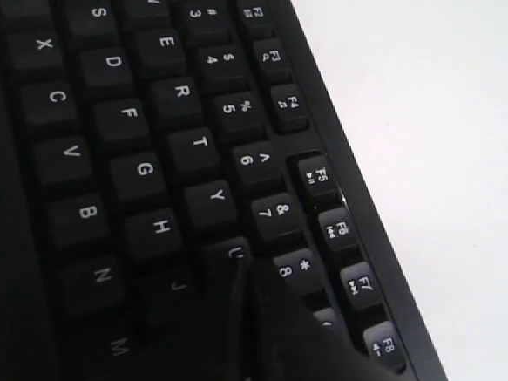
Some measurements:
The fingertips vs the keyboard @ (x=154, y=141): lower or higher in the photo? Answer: lower
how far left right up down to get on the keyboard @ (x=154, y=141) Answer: 1.1 inches to the left / 1.6 inches up
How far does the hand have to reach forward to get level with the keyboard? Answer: 1.3 inches
